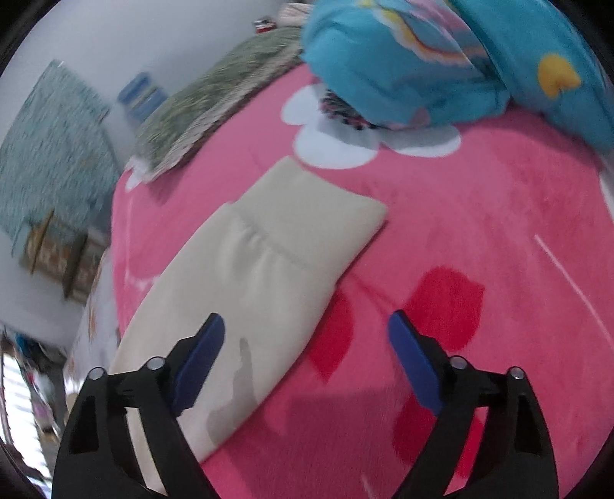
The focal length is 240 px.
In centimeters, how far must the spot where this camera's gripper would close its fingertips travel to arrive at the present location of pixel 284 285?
3.5

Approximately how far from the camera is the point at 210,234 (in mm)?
199

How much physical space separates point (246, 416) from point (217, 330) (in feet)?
0.252

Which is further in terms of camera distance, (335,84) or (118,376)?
(335,84)

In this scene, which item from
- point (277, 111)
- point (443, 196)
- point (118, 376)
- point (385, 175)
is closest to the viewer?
point (118, 376)

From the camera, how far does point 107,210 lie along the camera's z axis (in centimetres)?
125.6

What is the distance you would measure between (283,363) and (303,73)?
0.439 m

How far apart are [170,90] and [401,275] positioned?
1.725m

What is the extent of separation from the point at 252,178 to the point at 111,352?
1.151ft

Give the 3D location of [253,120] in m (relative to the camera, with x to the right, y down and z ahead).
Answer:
(-0.073, -0.191, 0.297)

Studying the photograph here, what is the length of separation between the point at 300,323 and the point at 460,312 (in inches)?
3.81

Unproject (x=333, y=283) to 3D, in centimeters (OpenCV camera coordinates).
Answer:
(1.8, 1.8, 14.6)

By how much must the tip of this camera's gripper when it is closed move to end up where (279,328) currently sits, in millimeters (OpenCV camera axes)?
(-17, 11, 15)

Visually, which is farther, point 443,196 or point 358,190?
point 358,190

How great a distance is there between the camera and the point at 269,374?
0.133m

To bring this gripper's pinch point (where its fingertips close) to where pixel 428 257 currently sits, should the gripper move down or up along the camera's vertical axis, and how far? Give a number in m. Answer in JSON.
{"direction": "up", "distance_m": 0.034}

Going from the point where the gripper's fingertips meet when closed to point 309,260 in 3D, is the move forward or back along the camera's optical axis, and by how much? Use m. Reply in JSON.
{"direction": "forward", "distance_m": 0.027}

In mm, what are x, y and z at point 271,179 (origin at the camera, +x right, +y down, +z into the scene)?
(-30, -67, 206)

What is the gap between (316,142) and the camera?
0.219 metres

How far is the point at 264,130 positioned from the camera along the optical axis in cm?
27.1

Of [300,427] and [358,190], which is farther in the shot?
[358,190]

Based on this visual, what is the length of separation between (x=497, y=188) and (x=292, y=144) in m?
0.202

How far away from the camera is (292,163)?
0.209 meters

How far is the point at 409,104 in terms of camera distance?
16.0 cm

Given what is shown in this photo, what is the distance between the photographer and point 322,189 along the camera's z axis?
0.180 metres

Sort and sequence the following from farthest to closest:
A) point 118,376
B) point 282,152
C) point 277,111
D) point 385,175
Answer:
point 277,111
point 282,152
point 385,175
point 118,376

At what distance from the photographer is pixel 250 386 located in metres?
0.134
